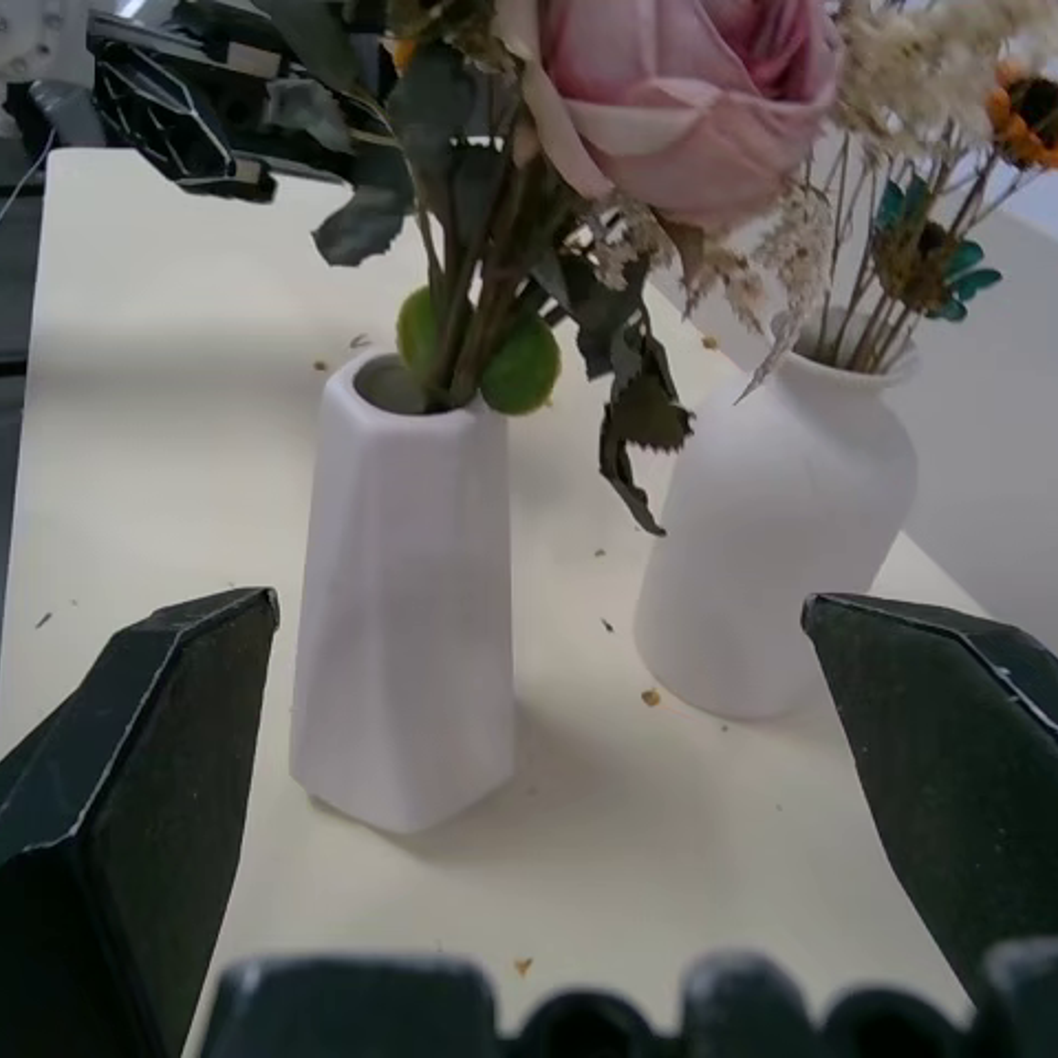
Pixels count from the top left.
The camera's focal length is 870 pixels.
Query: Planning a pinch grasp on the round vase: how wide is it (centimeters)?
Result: approx. 7.6 cm
